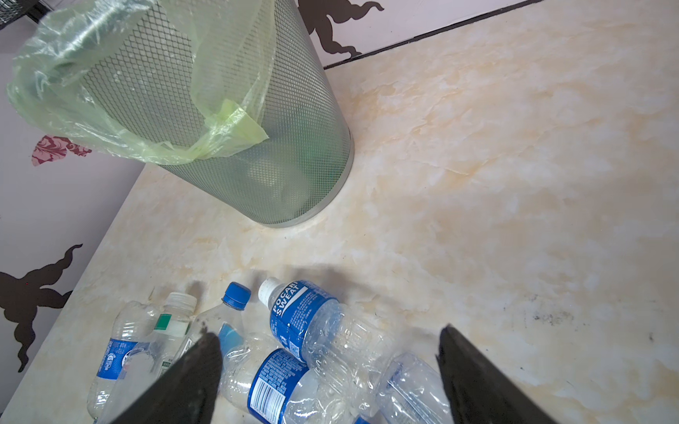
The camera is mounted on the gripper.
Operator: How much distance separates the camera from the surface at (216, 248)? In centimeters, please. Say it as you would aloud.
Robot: forty-three centimetres
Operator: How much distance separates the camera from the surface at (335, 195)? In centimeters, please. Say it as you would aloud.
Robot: thirty-seven centimetres
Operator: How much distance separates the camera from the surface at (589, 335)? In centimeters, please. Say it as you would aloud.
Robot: twenty-two centimetres
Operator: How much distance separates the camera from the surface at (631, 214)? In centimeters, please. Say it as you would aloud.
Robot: twenty-four centimetres
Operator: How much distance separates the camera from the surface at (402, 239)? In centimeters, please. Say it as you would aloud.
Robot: thirty-one centimetres
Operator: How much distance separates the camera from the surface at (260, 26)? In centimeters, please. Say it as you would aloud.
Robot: nineteen centimetres
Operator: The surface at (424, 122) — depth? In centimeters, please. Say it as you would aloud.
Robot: thirty-seven centimetres
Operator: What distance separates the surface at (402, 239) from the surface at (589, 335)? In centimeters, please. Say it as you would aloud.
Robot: sixteen centimetres
